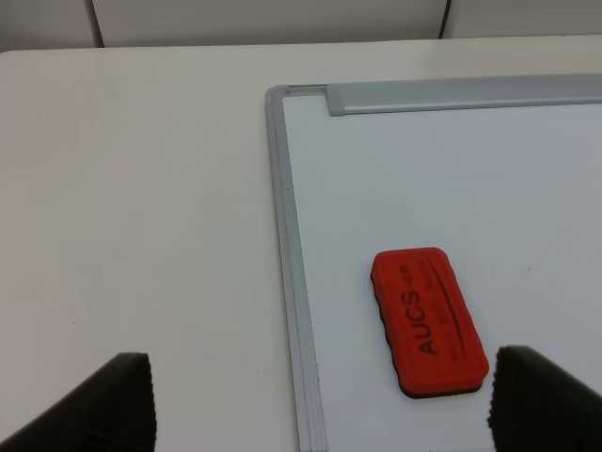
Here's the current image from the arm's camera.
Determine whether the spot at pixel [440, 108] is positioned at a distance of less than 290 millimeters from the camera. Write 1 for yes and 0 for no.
0

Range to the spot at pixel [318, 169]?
About 522 millimeters from the camera.

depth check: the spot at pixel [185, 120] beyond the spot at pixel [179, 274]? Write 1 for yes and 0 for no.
1

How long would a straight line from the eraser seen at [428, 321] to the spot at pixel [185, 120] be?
Estimated: 308 millimeters.

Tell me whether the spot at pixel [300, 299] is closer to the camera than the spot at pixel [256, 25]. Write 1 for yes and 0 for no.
1

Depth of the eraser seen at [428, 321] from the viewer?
It's roughly 398 millimeters from the lens.

